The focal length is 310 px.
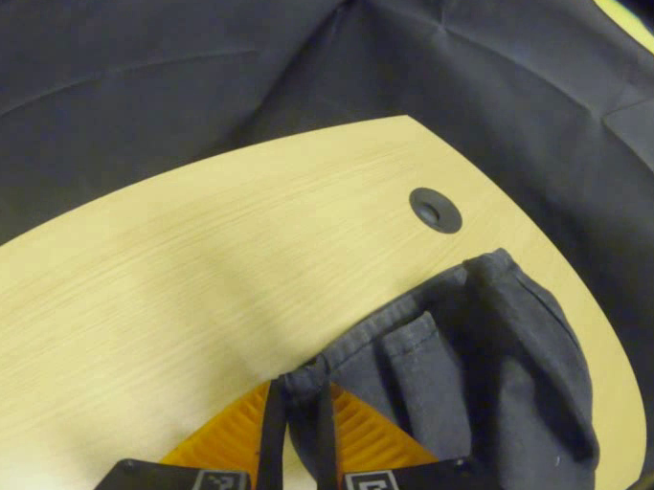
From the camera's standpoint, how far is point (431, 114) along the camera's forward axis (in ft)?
2.05

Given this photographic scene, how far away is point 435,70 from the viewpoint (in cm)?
56.1

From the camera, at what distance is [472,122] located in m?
0.55

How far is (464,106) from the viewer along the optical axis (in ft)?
1.80

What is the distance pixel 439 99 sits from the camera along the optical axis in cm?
58.9

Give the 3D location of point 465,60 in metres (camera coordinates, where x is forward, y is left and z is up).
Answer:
(0.490, -0.304, 0.445)

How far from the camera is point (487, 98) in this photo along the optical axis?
0.50m

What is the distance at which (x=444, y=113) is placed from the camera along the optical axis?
1.956ft

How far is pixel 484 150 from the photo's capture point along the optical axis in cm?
55.6

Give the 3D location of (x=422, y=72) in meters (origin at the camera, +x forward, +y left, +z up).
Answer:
(0.587, -0.233, 0.459)

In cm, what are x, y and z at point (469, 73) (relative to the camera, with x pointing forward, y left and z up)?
(50.0, -30.9, 41.2)

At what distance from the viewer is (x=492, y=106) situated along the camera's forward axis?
19.61 inches
